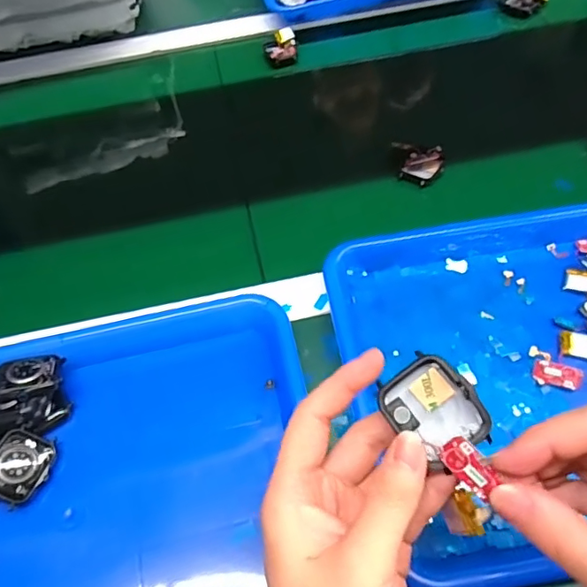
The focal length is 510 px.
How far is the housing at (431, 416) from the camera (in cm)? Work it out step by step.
Endpoints: (412, 362), (478, 444)
Physical size ≈ 4.7 cm
Size in pixels = √((478 − 412)² + (444 − 362)²) = 105 px
Distance = focal length × physical size ÷ size in pixels = 510 × 4.7 ÷ 105 = 22.8 cm
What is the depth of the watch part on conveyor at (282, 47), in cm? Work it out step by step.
Endpoints: (280, 28), (280, 67)
Physical size ≈ 4.9 cm
Size in pixels = 67 − 28 = 39 px
Distance = focal length × physical size ÷ size in pixels = 510 × 4.9 ÷ 39 = 64.1 cm
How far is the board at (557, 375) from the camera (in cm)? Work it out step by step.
Endpoints: (532, 370), (583, 380)
Physical size ≈ 3.7 cm
Size in pixels = √((583 − 532)² + (380 − 370)²) = 52 px
Distance = focal length × physical size ÷ size in pixels = 510 × 3.7 ÷ 52 = 36.3 cm
